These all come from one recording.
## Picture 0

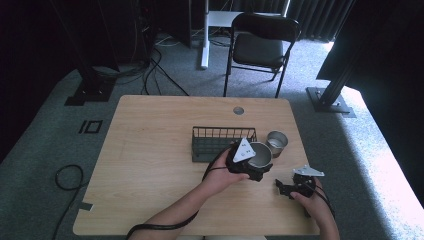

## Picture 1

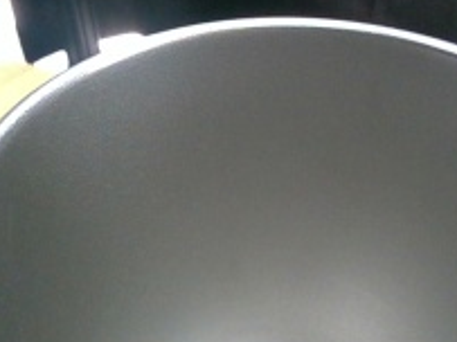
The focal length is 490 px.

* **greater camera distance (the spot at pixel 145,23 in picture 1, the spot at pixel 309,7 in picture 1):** spot at pixel 145,23 in picture 1
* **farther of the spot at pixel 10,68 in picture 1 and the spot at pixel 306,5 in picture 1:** spot at pixel 306,5 in picture 1
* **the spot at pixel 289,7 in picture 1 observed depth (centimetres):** 117
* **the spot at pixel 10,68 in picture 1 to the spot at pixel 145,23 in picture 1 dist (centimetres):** 104
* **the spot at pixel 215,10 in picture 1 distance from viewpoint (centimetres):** 131
